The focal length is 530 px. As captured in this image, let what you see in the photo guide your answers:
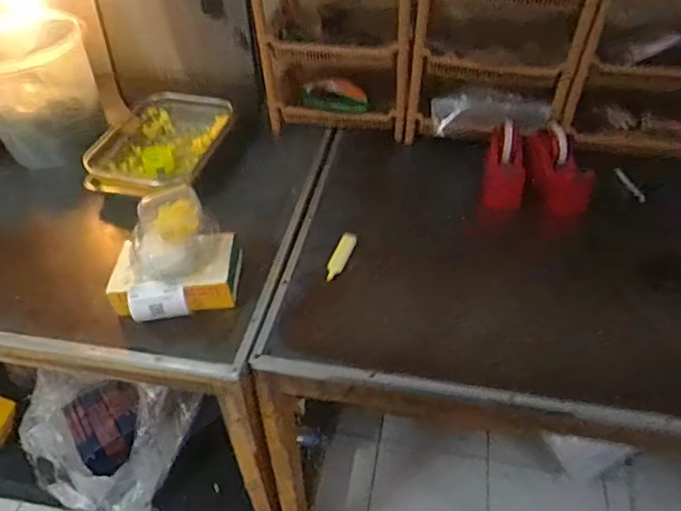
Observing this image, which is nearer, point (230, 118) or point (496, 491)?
point (230, 118)

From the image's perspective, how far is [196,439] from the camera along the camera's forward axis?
125.6cm

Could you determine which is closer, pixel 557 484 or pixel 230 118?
pixel 230 118

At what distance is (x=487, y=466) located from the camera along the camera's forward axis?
1431mm

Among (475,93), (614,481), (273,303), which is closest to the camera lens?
(273,303)

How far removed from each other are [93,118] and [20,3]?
27.7 cm

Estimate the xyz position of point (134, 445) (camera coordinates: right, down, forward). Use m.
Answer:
(-0.472, 0.435, 1.206)

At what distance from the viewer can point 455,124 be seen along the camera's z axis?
1.047 m

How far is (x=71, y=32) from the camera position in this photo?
1.032 meters

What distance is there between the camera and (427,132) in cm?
109.0

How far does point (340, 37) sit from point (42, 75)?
608 millimetres

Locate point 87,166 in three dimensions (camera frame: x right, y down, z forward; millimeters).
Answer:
(-476, -168, 990)

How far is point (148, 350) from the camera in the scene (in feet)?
2.552

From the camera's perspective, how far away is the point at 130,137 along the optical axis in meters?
1.098

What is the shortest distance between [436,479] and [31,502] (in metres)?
1.052

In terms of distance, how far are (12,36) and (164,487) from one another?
1060 millimetres

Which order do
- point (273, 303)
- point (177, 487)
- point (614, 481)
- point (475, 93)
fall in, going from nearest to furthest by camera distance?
1. point (273, 303)
2. point (475, 93)
3. point (177, 487)
4. point (614, 481)

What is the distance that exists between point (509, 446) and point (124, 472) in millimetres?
985

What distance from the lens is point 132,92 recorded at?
1362mm

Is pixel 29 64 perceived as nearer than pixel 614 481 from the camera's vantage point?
Yes

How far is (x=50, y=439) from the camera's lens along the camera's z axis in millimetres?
1260

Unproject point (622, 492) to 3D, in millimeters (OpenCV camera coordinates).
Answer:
(745, 627, 1388)

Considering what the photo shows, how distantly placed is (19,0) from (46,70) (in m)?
0.192
